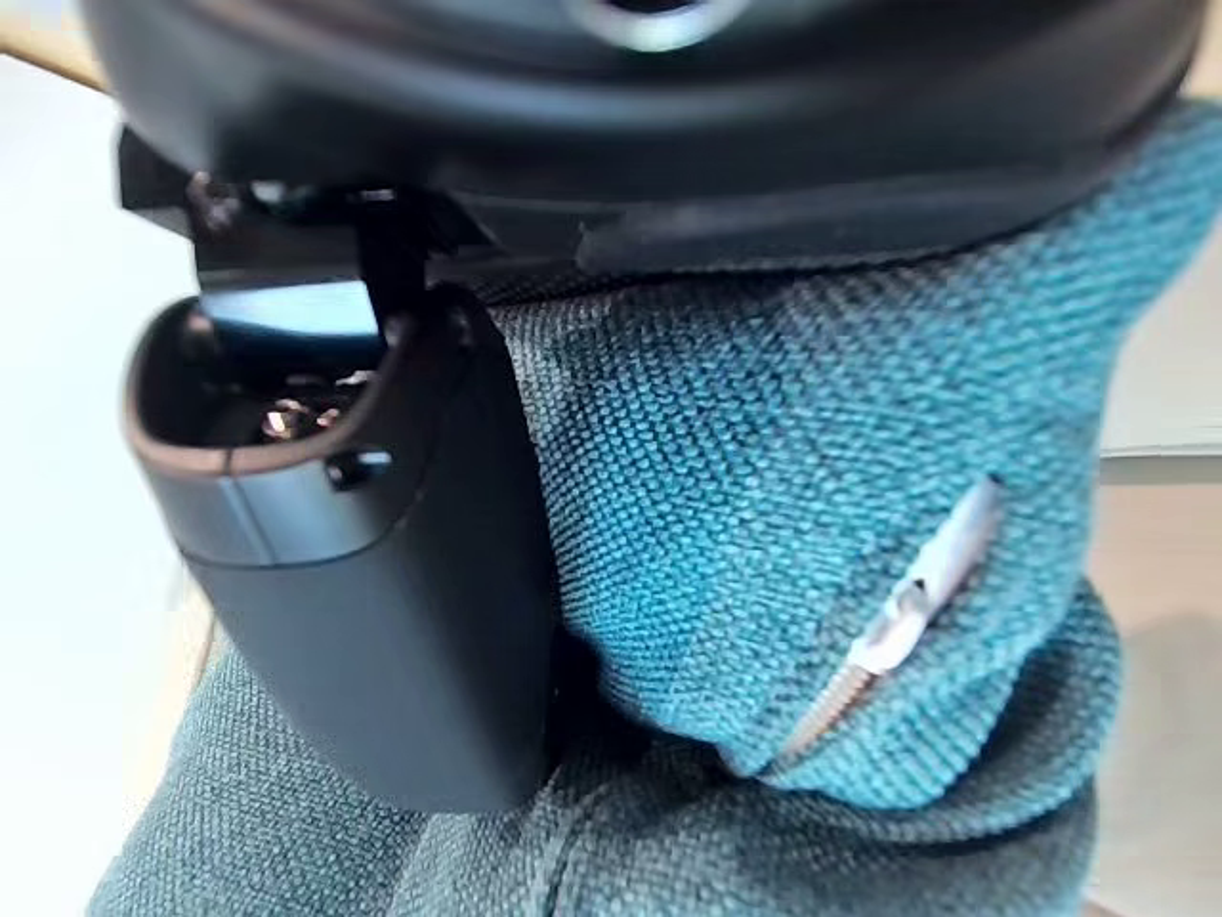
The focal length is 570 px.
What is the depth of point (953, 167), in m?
0.048
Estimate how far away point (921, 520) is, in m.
0.058
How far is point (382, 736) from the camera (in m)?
0.065
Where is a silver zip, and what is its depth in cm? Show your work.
Position in the image: (948, 558)
Opposite edges: (800, 759), (999, 488)
Apparent size = sqrt((999 - 800)^2 + (759 - 488)^2) = 336 px
True size: about 3.7 cm
Distance from the camera = focal length * true size / apparent size = 570 * 3.7 / 336 = 6.3 cm
